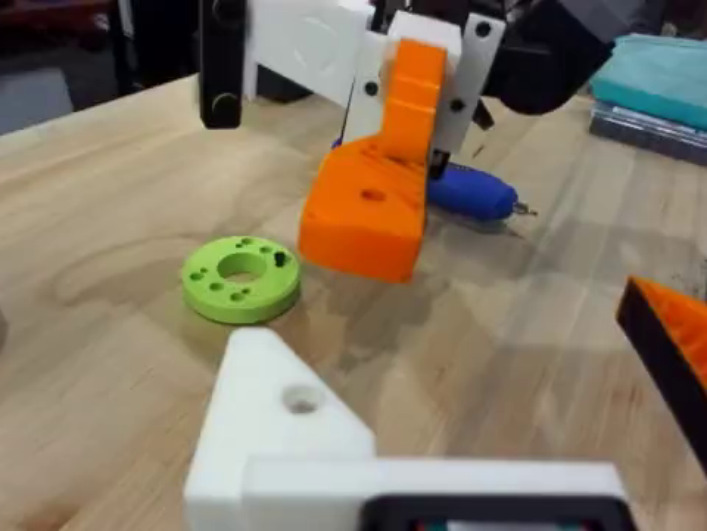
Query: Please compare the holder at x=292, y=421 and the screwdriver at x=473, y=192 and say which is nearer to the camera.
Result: holder
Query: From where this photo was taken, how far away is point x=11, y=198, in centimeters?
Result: 49.2
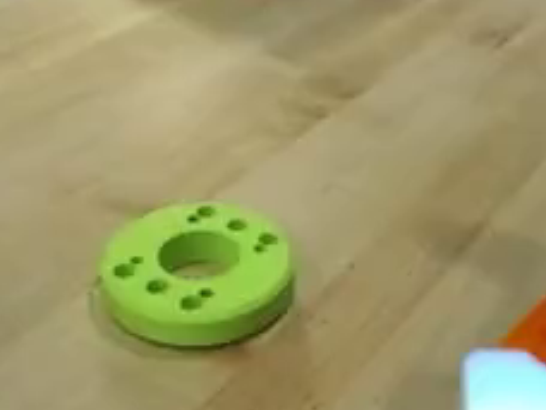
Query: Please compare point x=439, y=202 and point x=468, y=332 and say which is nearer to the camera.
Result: point x=468, y=332
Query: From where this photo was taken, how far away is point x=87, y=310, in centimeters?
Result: 41.9
